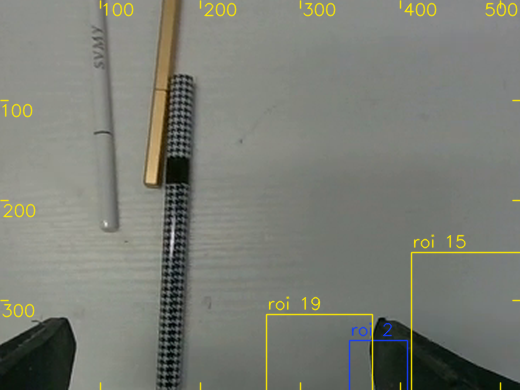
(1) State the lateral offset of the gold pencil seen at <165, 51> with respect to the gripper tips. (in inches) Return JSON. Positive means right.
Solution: {"right_in": -0.9}
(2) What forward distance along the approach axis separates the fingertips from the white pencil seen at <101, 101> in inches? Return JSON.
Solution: {"result_in": 4.6}
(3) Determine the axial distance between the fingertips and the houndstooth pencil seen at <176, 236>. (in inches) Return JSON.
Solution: {"result_in": 2.7}
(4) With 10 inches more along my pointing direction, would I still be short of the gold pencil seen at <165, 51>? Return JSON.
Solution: {"result": false}
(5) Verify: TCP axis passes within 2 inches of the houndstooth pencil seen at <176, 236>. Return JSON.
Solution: {"result": true}
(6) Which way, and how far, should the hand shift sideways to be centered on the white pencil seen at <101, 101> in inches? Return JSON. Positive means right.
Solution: {"right_in": -2.0}
